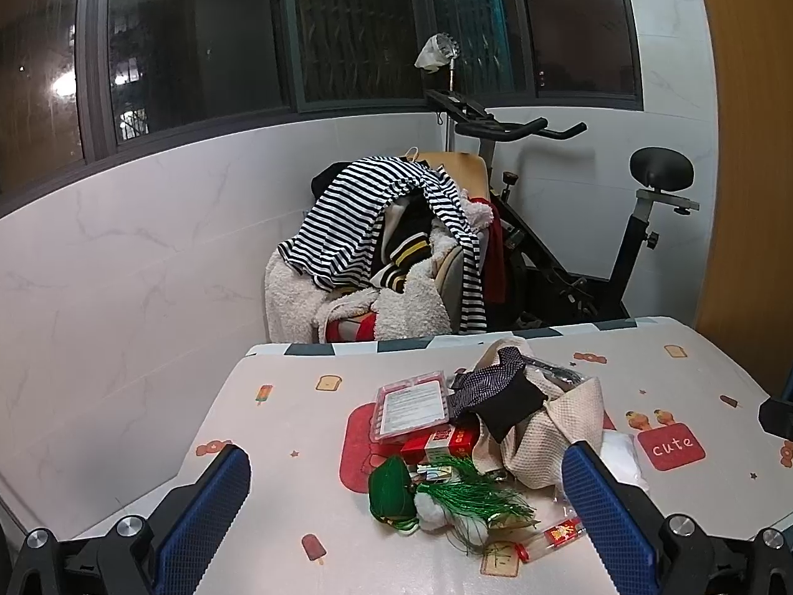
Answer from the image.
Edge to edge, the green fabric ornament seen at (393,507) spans 4.4 centimeters.
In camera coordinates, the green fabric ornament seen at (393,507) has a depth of 37.7 centimeters.
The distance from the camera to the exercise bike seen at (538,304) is 130.8 centimeters.
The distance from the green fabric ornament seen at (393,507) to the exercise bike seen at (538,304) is 109.3 centimeters.
